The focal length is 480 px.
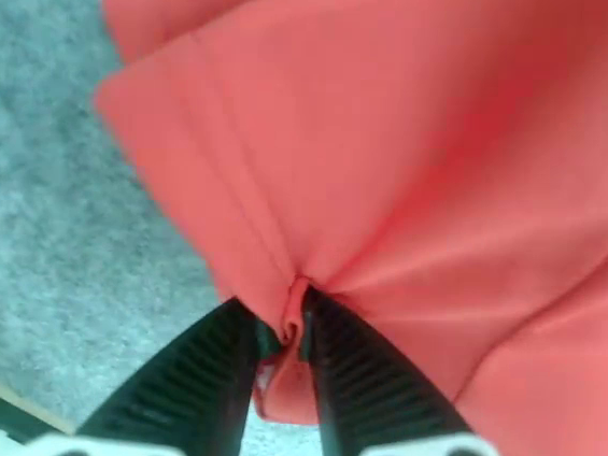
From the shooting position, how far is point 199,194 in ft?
0.35

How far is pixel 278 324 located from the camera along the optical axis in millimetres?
119

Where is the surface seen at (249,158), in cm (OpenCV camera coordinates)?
(-1.1, -1.4, 10.1)

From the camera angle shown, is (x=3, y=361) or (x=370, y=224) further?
(x=3, y=361)

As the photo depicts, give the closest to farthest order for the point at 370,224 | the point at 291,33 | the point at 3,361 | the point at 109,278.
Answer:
the point at 291,33, the point at 370,224, the point at 109,278, the point at 3,361

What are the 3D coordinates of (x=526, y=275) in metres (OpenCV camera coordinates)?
(0.050, 0.011, 0.108)

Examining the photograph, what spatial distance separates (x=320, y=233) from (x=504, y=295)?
0.147 feet

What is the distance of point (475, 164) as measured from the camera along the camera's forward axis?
0.10 meters

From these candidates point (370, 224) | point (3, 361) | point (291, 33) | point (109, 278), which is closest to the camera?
point (291, 33)

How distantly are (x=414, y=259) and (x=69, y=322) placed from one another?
0.10 m

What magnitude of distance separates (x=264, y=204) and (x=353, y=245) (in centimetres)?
2.2

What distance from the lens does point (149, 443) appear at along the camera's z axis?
79mm

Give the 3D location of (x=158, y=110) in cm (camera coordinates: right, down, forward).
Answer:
(-2.8, -2.3, 9.6)

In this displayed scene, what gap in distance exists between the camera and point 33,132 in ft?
0.35

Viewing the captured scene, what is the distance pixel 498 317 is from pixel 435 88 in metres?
0.06

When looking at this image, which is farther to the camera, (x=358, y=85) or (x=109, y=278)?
(x=109, y=278)

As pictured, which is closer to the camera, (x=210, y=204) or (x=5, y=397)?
(x=210, y=204)

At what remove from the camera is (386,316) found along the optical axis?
119 mm

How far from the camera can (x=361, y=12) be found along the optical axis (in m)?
0.08

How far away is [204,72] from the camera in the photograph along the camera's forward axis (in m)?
0.09

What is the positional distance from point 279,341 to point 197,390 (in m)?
0.03

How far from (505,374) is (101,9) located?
0.12m

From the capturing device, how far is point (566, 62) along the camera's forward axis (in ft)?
0.28
